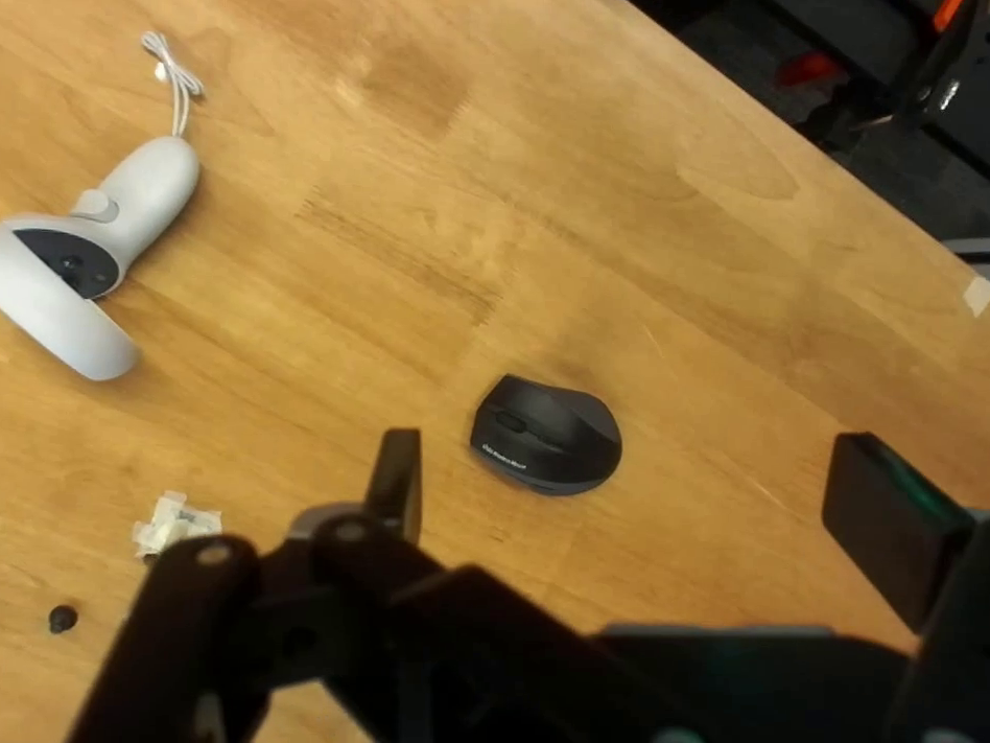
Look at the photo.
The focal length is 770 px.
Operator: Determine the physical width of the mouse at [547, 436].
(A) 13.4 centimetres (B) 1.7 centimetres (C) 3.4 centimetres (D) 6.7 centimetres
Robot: (D)
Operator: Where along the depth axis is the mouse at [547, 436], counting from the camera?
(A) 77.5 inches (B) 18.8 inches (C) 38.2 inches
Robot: (B)
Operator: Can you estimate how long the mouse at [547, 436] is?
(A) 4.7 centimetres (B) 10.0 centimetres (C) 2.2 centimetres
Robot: (B)
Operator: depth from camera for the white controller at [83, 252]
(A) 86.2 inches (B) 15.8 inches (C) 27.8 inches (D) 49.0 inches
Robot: (B)
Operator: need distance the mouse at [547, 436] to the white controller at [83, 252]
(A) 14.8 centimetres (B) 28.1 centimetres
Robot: (B)
